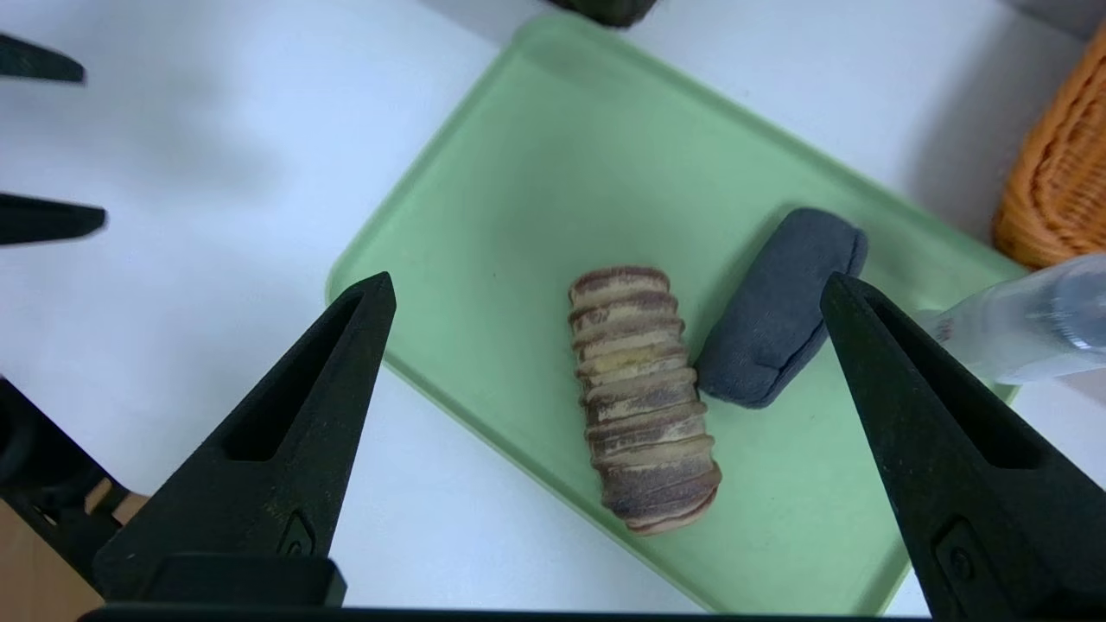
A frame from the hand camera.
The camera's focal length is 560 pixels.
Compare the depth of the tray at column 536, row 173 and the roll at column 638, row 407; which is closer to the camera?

Checking the tray at column 536, row 173 against the roll at column 638, row 407, the one with less depth is the roll.

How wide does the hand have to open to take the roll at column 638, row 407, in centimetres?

The roll at column 638, row 407 is roughly 6.3 cm across.

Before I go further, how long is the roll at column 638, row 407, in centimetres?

The maximum extent of the roll at column 638, row 407 is roughly 14.7 cm.

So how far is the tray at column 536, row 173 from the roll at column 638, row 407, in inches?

distance from the tray at column 536, row 173 to the roll at column 638, row 407 is roughly 6.9 in

